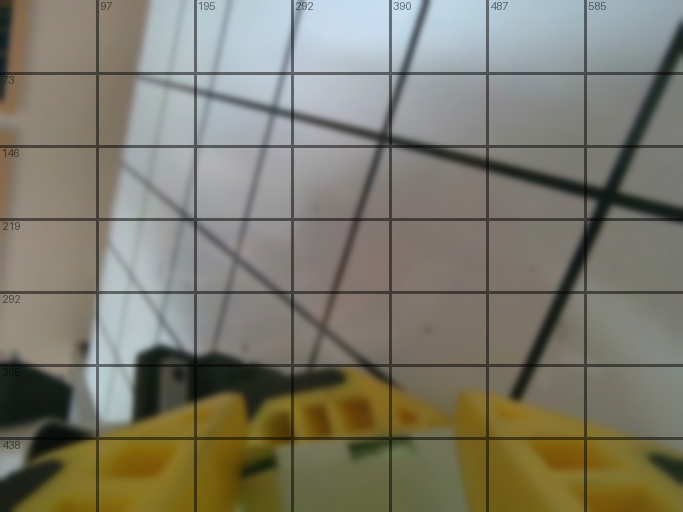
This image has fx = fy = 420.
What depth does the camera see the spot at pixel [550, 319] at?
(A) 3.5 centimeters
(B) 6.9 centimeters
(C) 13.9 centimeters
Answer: C
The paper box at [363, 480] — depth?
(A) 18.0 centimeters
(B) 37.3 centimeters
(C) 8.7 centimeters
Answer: C
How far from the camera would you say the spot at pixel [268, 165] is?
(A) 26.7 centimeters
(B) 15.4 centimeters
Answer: A
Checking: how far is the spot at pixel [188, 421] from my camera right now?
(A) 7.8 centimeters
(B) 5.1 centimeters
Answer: A
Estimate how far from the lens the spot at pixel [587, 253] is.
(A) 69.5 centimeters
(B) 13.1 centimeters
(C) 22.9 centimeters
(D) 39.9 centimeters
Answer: B
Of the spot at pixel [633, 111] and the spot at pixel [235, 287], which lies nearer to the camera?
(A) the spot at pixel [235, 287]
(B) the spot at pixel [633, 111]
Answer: B
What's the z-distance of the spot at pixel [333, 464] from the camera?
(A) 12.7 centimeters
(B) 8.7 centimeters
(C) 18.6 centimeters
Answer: B
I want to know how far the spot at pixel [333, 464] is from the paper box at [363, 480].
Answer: 0.7 centimeters
